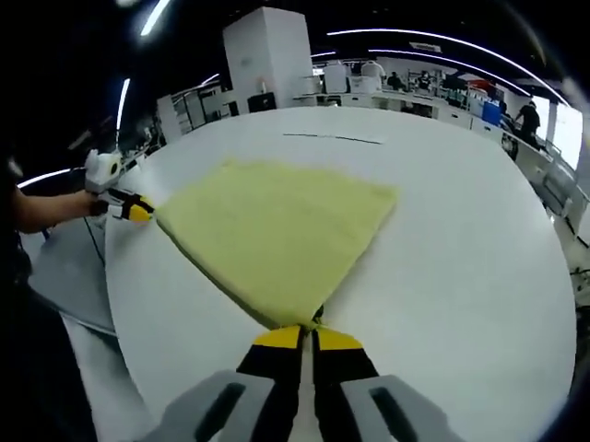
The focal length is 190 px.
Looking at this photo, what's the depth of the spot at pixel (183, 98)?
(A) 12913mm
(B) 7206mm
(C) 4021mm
C
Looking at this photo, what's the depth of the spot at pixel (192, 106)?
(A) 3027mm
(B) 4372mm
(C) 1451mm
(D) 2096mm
B
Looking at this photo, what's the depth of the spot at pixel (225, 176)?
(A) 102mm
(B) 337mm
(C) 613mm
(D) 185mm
B
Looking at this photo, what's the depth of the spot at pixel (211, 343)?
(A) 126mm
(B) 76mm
A
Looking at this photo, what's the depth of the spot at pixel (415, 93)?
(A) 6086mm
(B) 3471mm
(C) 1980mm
B
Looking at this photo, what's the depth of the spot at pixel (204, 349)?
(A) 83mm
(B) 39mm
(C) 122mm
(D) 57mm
C
